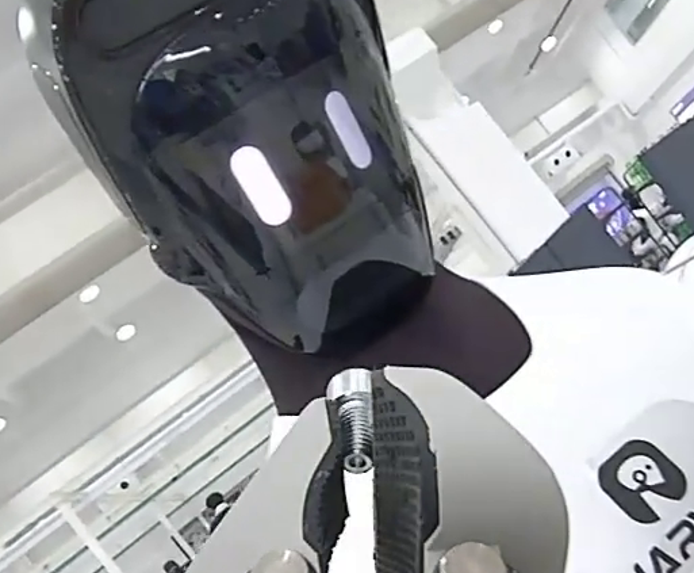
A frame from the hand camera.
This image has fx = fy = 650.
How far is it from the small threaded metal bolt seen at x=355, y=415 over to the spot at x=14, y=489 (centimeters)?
640 cm
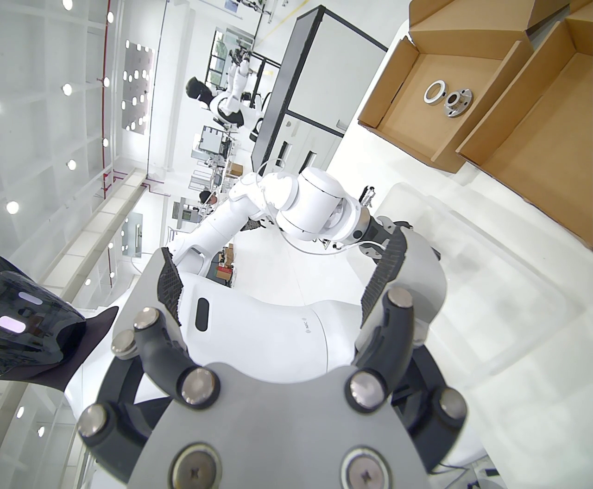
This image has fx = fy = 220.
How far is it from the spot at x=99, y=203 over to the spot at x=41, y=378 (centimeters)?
569 cm
